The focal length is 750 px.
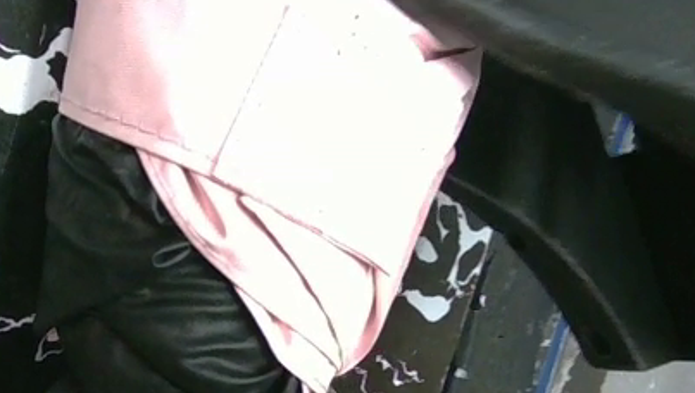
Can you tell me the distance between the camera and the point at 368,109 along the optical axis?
0.362ft

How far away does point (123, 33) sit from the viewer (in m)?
0.10

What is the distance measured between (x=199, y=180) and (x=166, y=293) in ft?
0.06

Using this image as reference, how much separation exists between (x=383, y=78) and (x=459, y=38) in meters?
0.01

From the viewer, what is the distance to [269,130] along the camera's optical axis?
0.10 meters

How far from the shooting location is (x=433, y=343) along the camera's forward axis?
0.25 m

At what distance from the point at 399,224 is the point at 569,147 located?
7.9cm

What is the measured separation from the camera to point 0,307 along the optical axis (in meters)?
0.13

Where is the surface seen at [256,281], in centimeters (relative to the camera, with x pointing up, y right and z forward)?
(-1.2, -1.3, 10.5)

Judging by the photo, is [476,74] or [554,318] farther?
[554,318]

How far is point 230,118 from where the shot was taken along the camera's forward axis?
102 millimetres

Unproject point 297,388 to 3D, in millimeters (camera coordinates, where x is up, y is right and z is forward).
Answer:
(-30, -8, 113)

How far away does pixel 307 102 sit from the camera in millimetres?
106

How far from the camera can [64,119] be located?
110 mm

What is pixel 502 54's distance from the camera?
0.388 feet

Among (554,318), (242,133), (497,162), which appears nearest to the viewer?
(242,133)

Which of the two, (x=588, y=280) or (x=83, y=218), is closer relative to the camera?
(x=83, y=218)

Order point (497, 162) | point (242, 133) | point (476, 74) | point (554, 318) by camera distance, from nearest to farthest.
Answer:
1. point (242, 133)
2. point (476, 74)
3. point (497, 162)
4. point (554, 318)

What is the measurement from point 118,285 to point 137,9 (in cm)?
3.9

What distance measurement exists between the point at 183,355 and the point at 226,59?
1.66 inches

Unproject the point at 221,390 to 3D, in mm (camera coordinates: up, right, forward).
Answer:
(-29, -18, 107)

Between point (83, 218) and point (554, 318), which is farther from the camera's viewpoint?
point (554, 318)

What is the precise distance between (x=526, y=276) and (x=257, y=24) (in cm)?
21.3
